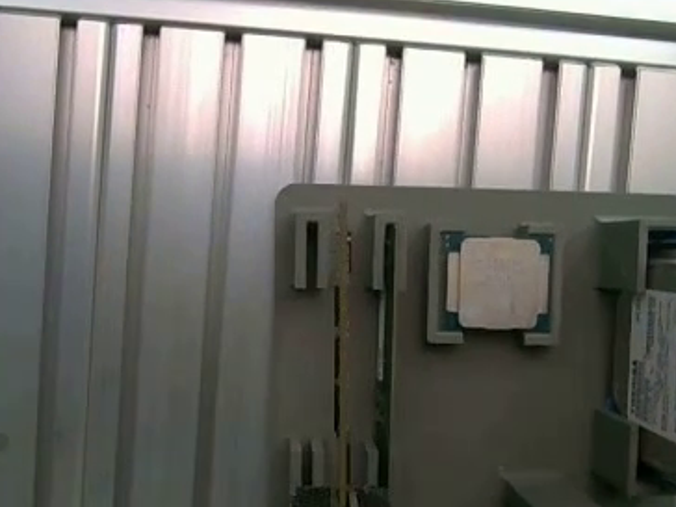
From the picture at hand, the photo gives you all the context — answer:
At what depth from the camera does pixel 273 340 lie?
0.357 m

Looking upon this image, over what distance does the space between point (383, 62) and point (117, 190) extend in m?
0.146

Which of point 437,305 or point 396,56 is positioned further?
point 396,56

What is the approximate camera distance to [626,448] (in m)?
0.337

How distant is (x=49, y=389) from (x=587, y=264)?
0.899 feet

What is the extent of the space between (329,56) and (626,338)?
0.198m

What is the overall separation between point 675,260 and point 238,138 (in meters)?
0.206

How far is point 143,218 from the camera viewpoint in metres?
0.359

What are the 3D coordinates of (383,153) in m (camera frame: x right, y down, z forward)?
(0.022, -0.050, 0.370)

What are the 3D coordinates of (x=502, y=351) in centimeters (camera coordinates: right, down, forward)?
(8.1, 4.9, 36.5)

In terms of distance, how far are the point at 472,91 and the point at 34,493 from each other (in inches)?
11.70

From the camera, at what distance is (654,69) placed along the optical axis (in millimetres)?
382

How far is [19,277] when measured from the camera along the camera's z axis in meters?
0.350

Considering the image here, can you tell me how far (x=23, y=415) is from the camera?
35.0 centimetres

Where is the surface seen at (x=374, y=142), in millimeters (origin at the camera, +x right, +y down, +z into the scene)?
(18, -55, 368)

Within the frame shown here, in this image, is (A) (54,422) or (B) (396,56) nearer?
(A) (54,422)

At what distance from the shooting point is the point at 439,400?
1.187 ft

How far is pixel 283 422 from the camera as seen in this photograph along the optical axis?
35.7cm

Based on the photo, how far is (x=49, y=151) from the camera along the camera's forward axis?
1.156ft

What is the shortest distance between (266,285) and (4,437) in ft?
0.492
